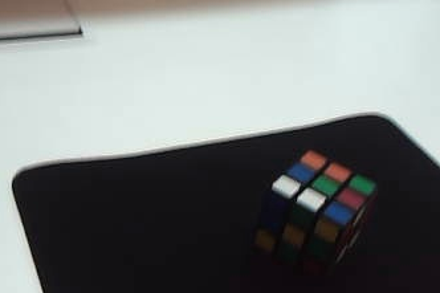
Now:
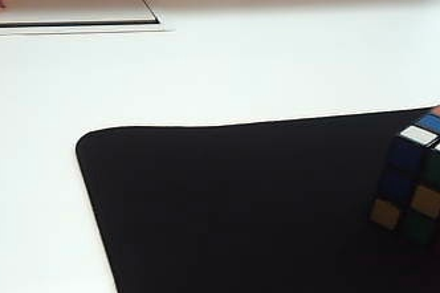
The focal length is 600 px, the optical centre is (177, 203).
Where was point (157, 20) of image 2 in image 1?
[80, 30]
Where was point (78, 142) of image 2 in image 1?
[14, 180]
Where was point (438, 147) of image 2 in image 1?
[299, 198]
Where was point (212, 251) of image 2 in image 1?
[128, 283]
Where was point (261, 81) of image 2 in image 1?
[175, 100]
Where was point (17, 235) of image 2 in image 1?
out of view
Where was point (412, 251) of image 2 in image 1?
[285, 271]
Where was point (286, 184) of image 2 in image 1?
[190, 213]
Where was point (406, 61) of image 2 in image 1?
[303, 70]
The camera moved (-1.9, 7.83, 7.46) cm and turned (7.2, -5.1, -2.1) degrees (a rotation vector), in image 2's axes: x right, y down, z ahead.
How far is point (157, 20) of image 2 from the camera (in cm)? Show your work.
Match in image 1: (80, 30)
Lens distortion: small
Corrected for the turn = (80, 30) rotated by (-7.2, 5.1, 2.1) degrees = (141, 108)
Parallax in y = 108 - 20 = 88 px
Pixels from centre = 108 - 203 = -95 px
Depth = (focal length * move down - pixels from centre * move ahead) / parallax = (600 * 7.83 - (-95) * 7.46) / 88 = (4698 - (-708.7)) / 88 = 5406.7 / 88 = 61.4 cm
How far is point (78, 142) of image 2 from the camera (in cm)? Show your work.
Match in image 1: (14, 180)
Lens distortion: small
Corrected for the turn = (14, 180) rotated by (-7.2, 5.1, 2.1) degrees = (69, 250)
Parallax in y = 250 - 142 = 108 px
Pixels from centre = 250 - 203 = 47 px
Depth = (focal length * move down - pixels from centre * move ahead) / parallax = (600 * 7.83 - 47 * 7.46) / 108 = (4698 - 350.62) / 108 = 4347.38 / 108 = 40.3 cm
